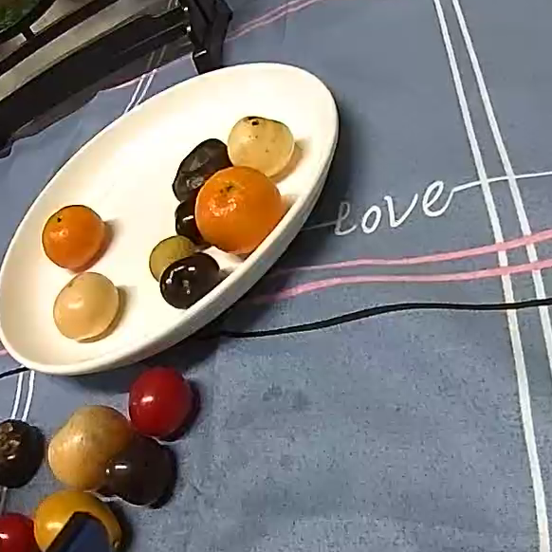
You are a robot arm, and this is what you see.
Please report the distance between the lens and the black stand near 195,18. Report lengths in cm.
46.3 centimeters

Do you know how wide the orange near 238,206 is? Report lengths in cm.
4.5 centimeters

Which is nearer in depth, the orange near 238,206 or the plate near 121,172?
the orange

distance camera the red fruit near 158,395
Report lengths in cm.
26.0 centimeters

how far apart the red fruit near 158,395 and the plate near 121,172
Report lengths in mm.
233 millimeters

